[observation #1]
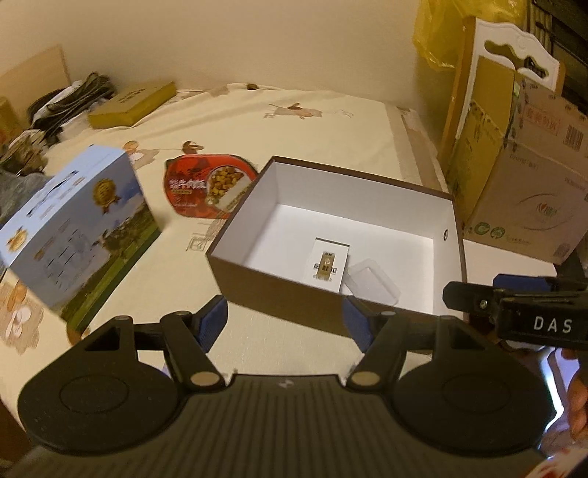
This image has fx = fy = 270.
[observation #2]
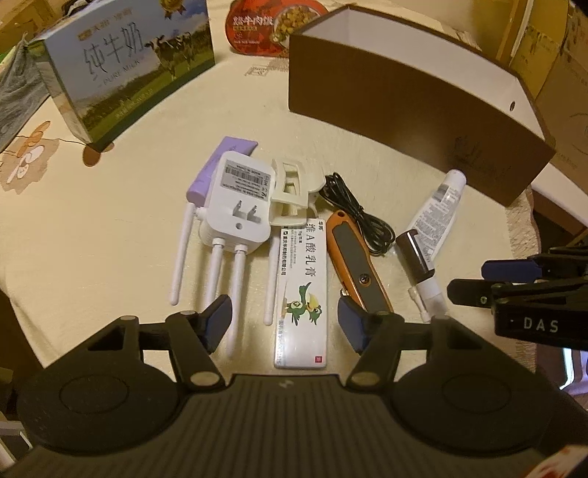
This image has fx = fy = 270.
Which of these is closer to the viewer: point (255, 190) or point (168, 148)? point (255, 190)
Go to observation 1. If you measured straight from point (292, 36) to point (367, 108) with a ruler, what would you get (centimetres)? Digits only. 41.4
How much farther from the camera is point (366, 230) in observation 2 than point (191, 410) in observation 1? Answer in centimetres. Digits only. 20.2
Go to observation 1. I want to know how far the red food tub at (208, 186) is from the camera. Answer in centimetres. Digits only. 51.3
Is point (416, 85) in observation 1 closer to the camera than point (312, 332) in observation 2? nope
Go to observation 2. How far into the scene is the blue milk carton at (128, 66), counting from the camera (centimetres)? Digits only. 28.4
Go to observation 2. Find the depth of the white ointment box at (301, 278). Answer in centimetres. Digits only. 21.1
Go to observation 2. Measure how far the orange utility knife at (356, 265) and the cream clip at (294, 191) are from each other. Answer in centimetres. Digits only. 8.4
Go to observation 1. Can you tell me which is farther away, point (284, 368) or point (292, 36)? point (292, 36)
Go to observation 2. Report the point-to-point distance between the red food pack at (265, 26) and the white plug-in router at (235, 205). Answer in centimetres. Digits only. 40.7
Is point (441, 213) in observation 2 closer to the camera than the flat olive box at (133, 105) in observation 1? yep
